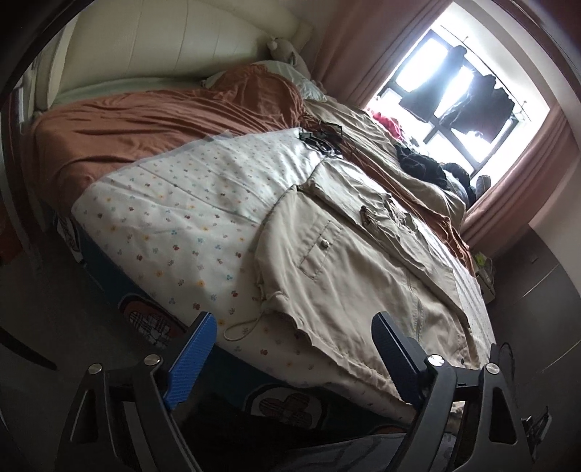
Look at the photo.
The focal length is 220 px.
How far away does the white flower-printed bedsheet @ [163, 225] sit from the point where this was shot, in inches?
8.9 in.

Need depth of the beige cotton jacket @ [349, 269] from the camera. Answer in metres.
0.353 m.

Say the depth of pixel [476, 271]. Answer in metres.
1.314 m.

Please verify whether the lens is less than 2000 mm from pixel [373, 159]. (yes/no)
Yes.

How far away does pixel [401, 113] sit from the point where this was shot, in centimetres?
187.9 cm.

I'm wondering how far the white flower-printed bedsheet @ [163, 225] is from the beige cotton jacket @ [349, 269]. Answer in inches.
10.9 in.

